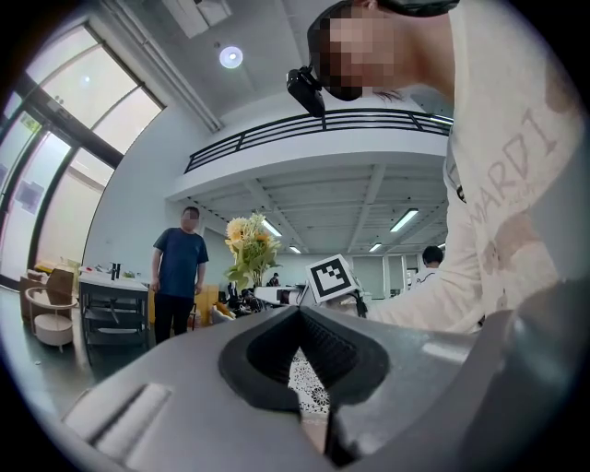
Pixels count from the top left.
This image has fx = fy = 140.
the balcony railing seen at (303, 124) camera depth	6 ft.
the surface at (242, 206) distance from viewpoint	9 ft.
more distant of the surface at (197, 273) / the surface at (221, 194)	The surface at (221, 194).
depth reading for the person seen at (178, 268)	4 ft.
